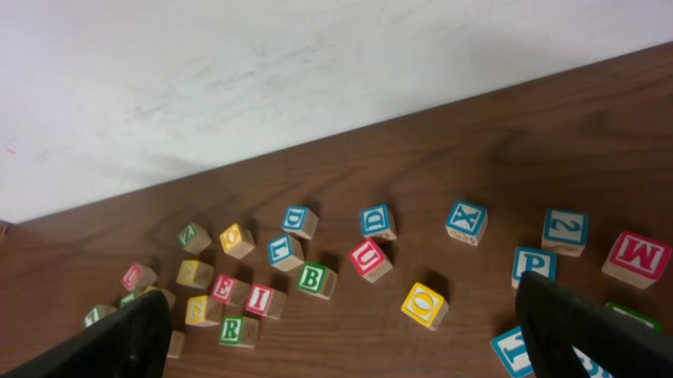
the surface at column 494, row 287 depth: 31.4 cm
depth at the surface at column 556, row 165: 34.2 cm
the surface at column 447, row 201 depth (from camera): 37.3 cm
